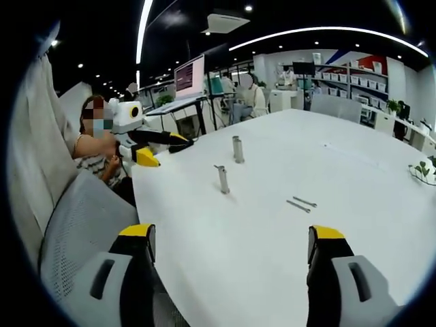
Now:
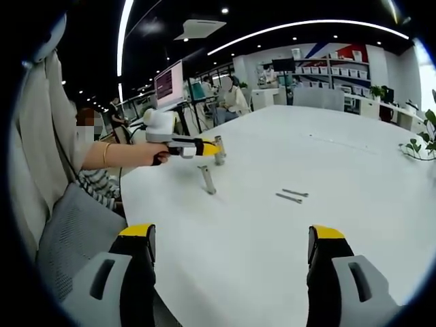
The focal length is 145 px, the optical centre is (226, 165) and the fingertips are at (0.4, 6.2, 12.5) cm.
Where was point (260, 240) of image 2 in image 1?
[267, 244]
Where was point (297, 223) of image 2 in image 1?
[303, 231]
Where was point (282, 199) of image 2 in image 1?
[291, 206]
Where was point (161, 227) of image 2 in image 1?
[173, 221]
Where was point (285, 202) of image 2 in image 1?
[294, 210]
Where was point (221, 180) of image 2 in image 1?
[236, 181]
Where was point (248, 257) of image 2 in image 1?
[254, 259]
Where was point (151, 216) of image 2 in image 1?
[164, 209]
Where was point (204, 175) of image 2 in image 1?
[220, 175]
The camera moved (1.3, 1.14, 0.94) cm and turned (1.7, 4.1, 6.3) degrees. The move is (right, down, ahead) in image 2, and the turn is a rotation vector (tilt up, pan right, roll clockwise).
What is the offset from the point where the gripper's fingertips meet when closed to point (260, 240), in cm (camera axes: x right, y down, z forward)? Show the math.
In image 1: (267, 244)
Lens distortion: too large to triangulate
Depth by eye: about 18.5 cm
Right of the camera: about 4.9 cm
Down from the camera: about 10.8 cm
From the fingertips = (right, down, depth) - fingertips = (4.9, 10.8, 18.5) - (0.4, 6.2, 12.5) = (4.5, 4.6, 6.0) cm
Would closing now pinch that exact spot? no
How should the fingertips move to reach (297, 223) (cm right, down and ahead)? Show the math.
In image 1: (303, 231)
Lens distortion: too large to triangulate
Depth by eye: about 19.2 cm
Right of the camera: about 11.0 cm
Down from the camera: about 9.0 cm
From the fingertips = (right, down, depth) - fingertips = (11.0, 9.0, 19.2) - (0.4, 6.2, 12.5) = (10.6, 2.8, 6.7) cm
Would closing now pinch that exact spot? no
